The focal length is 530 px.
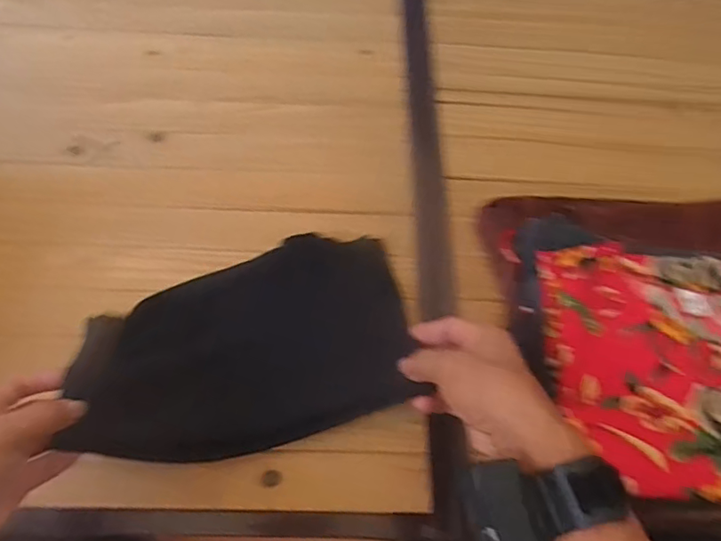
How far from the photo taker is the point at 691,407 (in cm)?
45.2

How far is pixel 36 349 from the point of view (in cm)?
47.9

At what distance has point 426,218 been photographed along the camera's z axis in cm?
56.7

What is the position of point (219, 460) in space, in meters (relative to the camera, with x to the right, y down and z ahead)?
(-0.122, 0.163, 0.449)

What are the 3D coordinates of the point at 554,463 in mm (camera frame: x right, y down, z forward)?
(117, 117, 333)

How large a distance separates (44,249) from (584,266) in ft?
1.725

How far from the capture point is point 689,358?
1.555 feet

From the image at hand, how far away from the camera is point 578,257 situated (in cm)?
48.6

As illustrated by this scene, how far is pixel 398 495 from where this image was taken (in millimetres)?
457

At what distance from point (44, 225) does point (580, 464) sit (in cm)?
53.2

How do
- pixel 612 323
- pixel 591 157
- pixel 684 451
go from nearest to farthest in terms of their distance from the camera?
pixel 684 451 < pixel 612 323 < pixel 591 157

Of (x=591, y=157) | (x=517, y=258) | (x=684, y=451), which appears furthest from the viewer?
(x=591, y=157)

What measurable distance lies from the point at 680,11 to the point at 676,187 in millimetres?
267

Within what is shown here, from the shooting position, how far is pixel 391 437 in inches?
18.76

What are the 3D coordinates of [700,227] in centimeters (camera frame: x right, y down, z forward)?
(37.1, -4.7, 61.4)

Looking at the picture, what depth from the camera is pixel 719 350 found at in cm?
48.8

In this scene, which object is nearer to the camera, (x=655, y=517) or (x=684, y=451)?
(x=684, y=451)

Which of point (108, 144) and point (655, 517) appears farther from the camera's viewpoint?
point (108, 144)

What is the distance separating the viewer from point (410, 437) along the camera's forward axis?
18.69 inches

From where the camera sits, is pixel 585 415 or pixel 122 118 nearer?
pixel 585 415

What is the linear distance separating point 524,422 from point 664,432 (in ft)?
0.545

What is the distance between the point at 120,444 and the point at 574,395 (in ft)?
1.240

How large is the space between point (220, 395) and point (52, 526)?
0.610 ft
